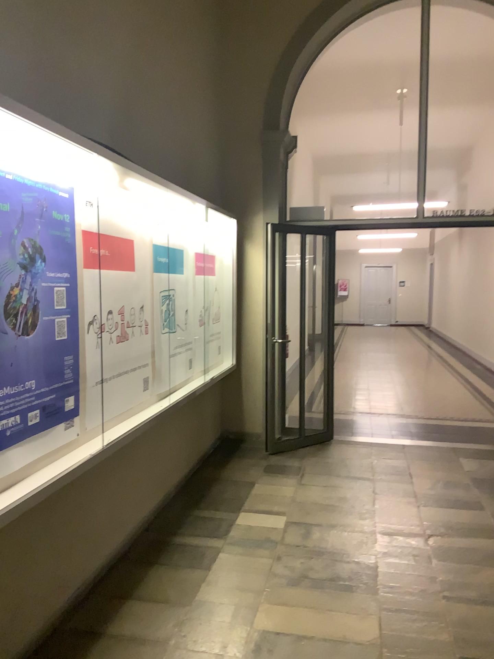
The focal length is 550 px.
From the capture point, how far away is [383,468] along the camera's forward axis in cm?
450

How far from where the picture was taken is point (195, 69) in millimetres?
4258

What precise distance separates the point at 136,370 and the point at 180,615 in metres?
1.34

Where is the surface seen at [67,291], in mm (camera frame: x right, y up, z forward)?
(-807, 141, 2463)

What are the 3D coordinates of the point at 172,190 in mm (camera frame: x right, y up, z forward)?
(-475, 851, 3527)

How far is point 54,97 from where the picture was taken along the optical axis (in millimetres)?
2389

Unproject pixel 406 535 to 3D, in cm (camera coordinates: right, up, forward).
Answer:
(98, -131, 335)

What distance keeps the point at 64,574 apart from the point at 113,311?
1301 millimetres

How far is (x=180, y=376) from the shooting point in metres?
4.01

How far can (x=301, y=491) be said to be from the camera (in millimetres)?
4039

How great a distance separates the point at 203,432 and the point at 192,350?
0.84 m

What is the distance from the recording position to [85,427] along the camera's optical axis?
2.63m

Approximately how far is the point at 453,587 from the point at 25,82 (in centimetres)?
308

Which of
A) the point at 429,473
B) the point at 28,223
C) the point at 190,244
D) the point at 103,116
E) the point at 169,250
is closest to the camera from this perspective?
the point at 28,223

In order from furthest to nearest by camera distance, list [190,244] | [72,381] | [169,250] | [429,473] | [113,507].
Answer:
[429,473]
[190,244]
[169,250]
[113,507]
[72,381]

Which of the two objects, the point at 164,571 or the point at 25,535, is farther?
the point at 164,571

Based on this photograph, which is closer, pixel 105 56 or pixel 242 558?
pixel 105 56

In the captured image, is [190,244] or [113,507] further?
[190,244]

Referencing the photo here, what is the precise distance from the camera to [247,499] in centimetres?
390

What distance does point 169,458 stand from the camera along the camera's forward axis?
153 inches

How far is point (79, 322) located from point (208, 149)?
8.20 feet

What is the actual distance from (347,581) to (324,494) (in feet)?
3.77

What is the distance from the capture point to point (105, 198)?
9.14 ft
